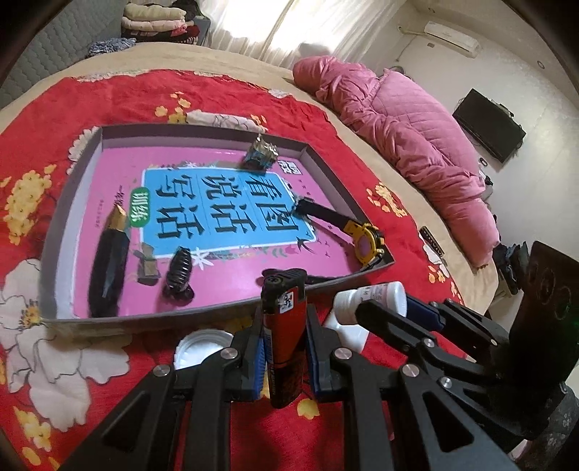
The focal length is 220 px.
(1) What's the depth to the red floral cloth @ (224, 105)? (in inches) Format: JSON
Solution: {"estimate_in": 14.1}
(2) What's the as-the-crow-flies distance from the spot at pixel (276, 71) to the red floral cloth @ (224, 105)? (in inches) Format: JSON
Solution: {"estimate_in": 40.4}
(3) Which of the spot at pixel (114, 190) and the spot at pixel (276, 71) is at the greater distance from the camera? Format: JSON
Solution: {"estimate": "spot at pixel (276, 71)"}
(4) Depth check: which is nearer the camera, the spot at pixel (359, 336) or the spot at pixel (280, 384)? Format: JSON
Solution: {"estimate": "spot at pixel (280, 384)"}
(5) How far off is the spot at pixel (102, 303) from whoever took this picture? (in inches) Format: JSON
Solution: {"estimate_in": 3.6}
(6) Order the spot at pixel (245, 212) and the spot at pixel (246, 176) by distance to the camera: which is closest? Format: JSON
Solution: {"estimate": "spot at pixel (245, 212)"}
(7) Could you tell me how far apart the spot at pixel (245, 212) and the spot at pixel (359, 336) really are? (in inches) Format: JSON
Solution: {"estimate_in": 6.1}
